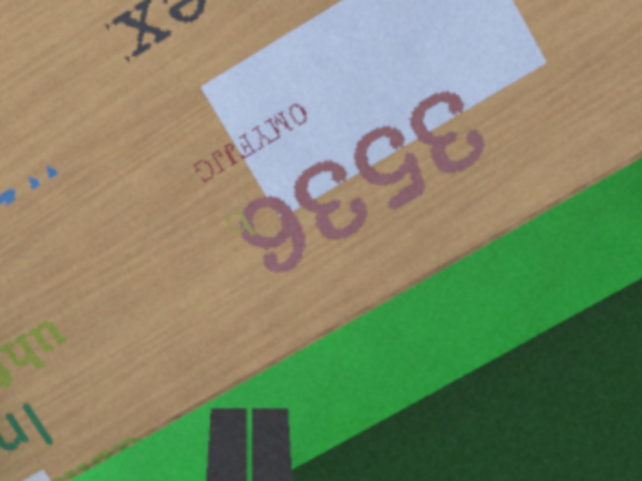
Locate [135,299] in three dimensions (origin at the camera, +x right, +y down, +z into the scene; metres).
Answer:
(-0.047, 0.015, 0.195)

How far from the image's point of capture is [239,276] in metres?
0.196

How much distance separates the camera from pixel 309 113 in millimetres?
189

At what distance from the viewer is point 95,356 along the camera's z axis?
198 mm

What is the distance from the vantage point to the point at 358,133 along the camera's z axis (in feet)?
0.626

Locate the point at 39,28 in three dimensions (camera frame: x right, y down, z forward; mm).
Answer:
(-68, -51, 181)

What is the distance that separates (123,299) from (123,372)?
0.063 feet

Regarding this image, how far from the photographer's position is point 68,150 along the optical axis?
18.7 centimetres

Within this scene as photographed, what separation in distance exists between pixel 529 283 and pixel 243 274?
0.728m

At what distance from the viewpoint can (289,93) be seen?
188mm

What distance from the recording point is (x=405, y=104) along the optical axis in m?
0.190

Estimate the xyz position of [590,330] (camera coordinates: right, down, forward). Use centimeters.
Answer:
(27.5, 9.2, 84.2)

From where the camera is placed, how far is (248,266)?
0.642ft

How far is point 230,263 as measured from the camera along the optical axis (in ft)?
0.640
